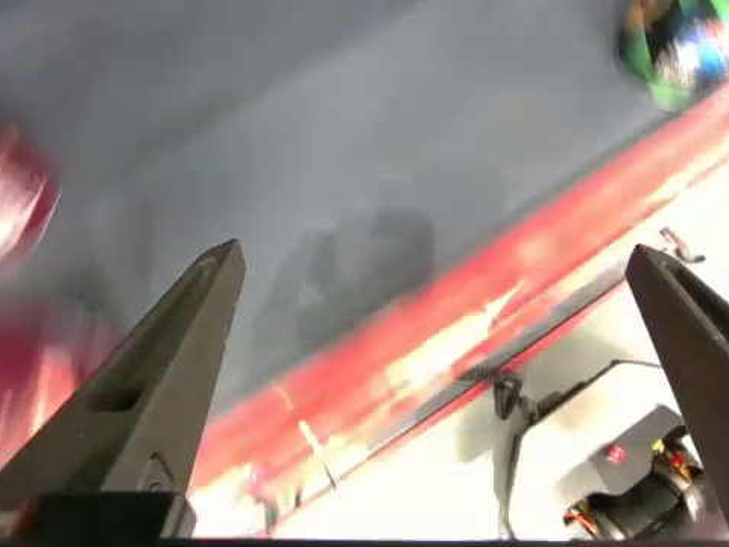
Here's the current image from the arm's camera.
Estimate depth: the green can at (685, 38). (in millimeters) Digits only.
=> 232
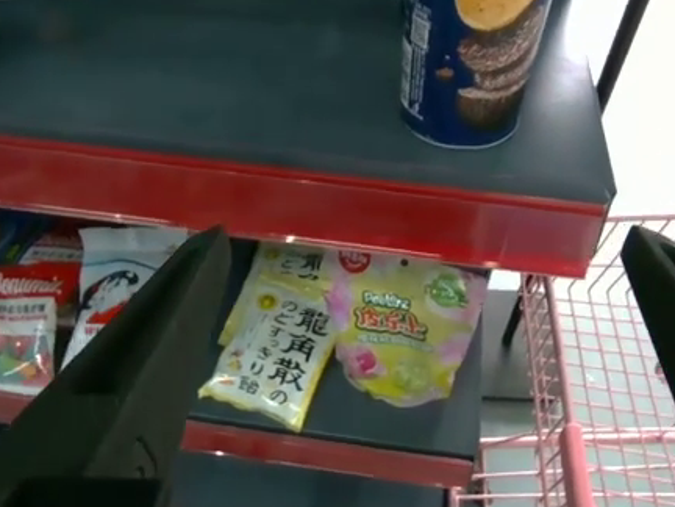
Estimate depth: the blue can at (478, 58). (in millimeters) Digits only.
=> 218
